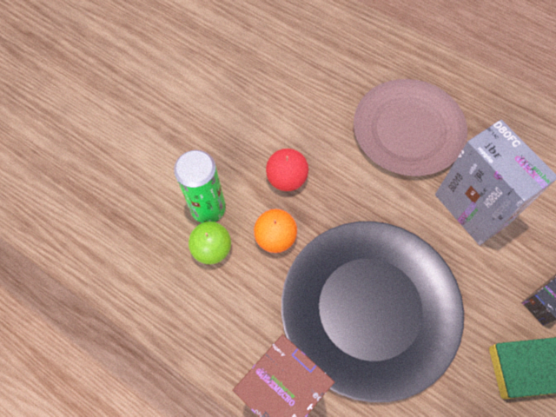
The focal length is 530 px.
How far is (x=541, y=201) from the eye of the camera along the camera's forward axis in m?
0.79

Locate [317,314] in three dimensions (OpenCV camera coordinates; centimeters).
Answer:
(5.4, 14.6, 72.0)

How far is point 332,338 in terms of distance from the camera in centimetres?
70.8

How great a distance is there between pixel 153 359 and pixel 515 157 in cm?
122.2

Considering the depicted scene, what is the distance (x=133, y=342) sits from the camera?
5.116 ft

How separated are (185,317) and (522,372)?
1.464 ft

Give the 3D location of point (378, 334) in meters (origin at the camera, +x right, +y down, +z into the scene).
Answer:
(0.136, 0.171, 0.709)

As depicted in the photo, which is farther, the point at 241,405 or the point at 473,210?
the point at 473,210

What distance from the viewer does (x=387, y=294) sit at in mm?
731

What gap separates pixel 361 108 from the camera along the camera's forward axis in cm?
84.0

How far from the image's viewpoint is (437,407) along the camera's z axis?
675 mm

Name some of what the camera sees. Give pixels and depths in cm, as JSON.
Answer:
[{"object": "can", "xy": [201, 185], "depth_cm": 66.2}, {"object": "plate", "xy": [410, 127], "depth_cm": 83.8}]

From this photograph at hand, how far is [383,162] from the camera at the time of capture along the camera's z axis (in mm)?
800

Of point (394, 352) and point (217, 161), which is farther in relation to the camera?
point (217, 161)

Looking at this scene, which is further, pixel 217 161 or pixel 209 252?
pixel 217 161

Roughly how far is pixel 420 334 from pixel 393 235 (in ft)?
0.46

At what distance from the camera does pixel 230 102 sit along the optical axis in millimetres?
866

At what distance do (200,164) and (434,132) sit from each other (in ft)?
1.28
